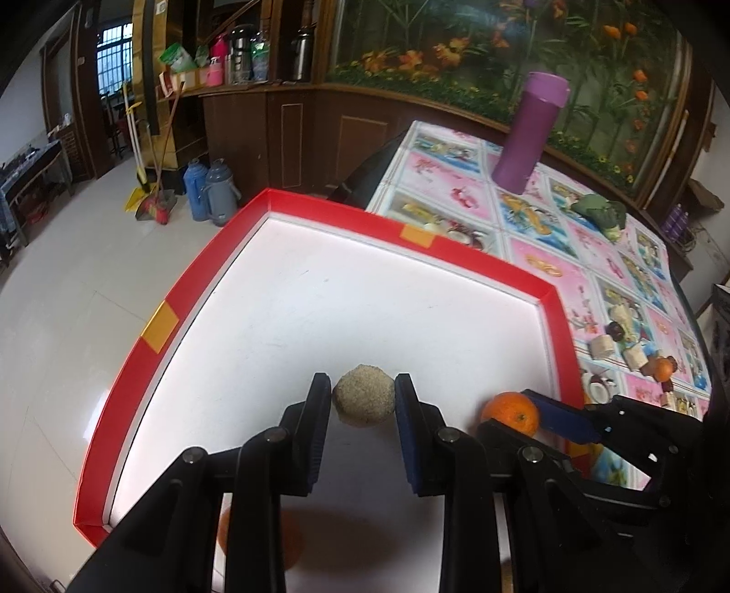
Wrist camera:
**Which has more distance from the camera: the red tray located at column 315, row 205 or the spot at column 534, row 370?
Options: the red tray located at column 315, row 205 | the spot at column 534, row 370**
the red tray located at column 315, row 205

**How far from the camera would you say the spot at column 367, row 323 is?
Options: 36.5 cm | 17.4 cm | 76.2 cm**
17.4 cm

**How far apart are the spot at column 350, row 314 and the spot at column 141, row 184 in real space, point to point?
Options: 221.7 cm | 30.9 cm | 115.0 cm | 59.6 cm**
221.7 cm

**Pick the nearer of the spot at column 286, row 355 and the tan fruit located at column 364, row 402.
Options: the tan fruit located at column 364, row 402 | the spot at column 286, row 355**
the tan fruit located at column 364, row 402

**How far away from the viewer does the spot at column 350, row 314 sit?
Options: 10.0 cm | 3.2 cm | 17.7 cm | 5.7 cm**
17.7 cm

